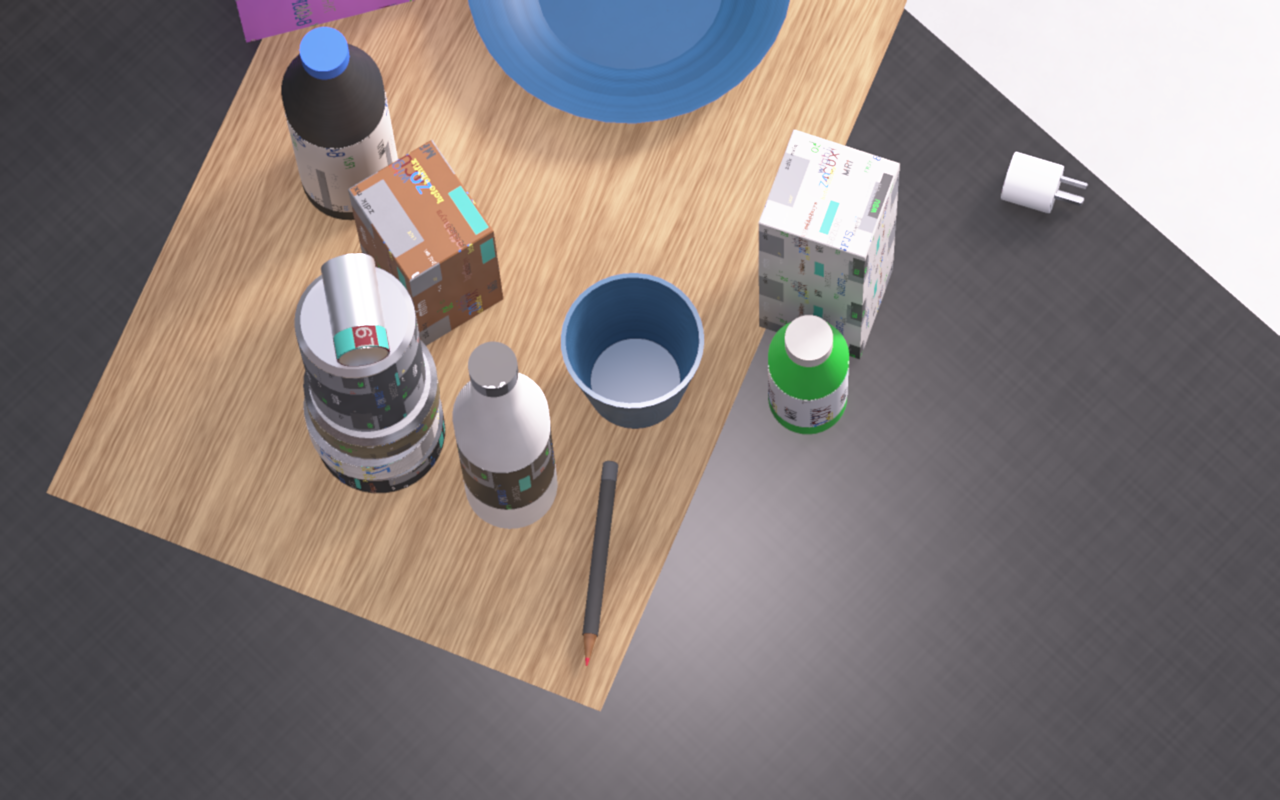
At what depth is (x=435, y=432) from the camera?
10.438 ft

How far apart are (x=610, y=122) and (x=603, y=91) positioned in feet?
0.09

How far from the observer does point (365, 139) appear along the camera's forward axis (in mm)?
3163

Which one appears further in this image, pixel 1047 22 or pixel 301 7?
pixel 1047 22

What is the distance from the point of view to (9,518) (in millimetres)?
3215

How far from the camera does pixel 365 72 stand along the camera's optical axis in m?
3.13

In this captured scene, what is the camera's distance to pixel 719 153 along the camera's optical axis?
10.784ft

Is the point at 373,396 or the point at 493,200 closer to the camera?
the point at 373,396

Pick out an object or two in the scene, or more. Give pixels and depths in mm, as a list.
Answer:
- bottle [336, 119]: 3130 mm
- box [429, 239]: 3138 mm

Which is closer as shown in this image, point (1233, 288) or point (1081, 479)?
point (1081, 479)

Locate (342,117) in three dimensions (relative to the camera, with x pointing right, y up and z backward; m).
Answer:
(-0.188, 0.178, -3.130)

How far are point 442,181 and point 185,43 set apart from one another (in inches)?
10.56

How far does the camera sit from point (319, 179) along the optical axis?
3218 mm

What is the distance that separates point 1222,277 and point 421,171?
1.22 metres

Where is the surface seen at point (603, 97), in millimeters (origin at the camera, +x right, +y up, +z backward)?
(-24, 201, -3287)

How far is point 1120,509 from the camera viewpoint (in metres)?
3.20

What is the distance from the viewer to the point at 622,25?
3.31m

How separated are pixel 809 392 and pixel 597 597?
0.19 metres
